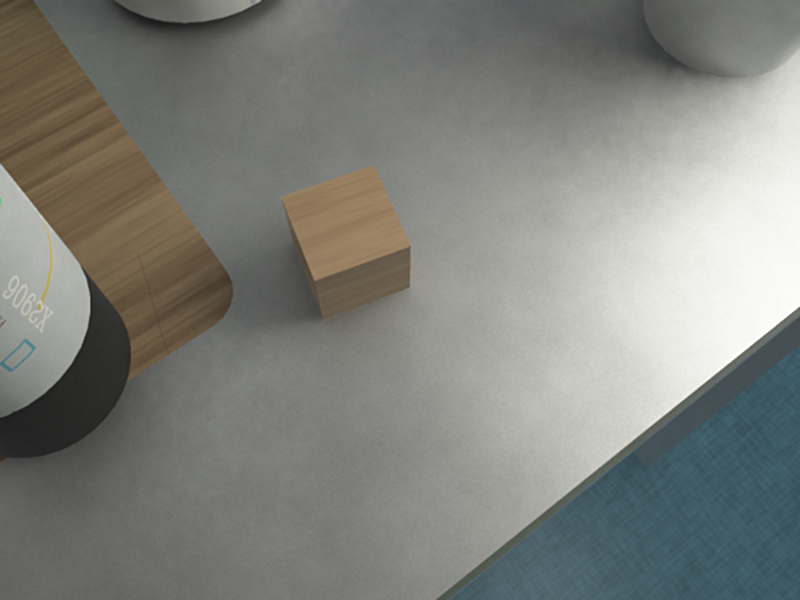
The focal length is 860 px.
For a two-finger grasp, how wide is the block?
=> Approx. 32 mm.
From where this photo was taken, how far away is the block?
=> Approx. 258 mm.
